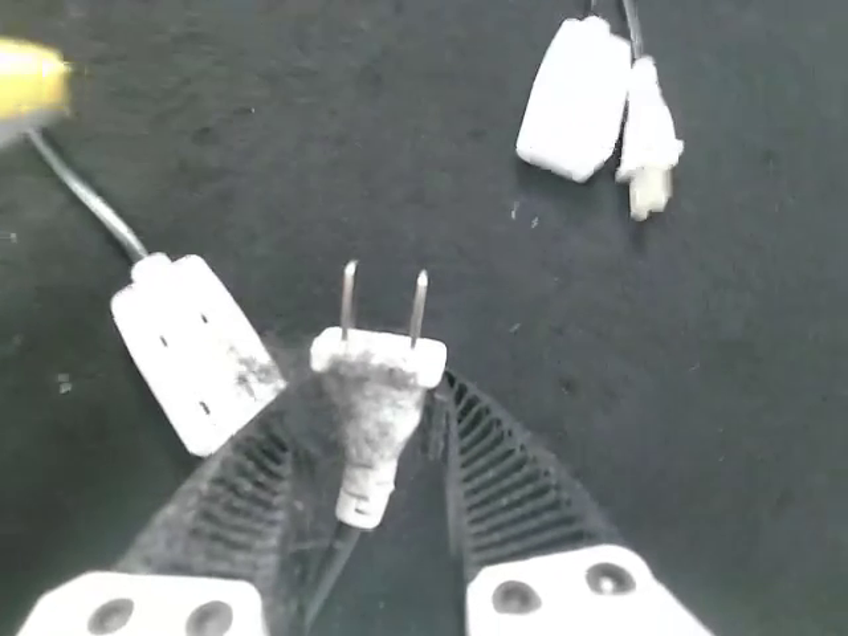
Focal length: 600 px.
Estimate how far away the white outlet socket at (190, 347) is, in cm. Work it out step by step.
Actual size ≈ 3.0 cm
Edges: (144, 376), (244, 314)
Size in pixels = √((244 − 144)² + (376 − 314)²) = 118 px
Depth = focal length × actual size ÷ size in pixels = 600 × 3.0 ÷ 118 = 15.3 cm
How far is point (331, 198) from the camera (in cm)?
20.0
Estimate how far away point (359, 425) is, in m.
0.11
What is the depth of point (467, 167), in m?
0.21
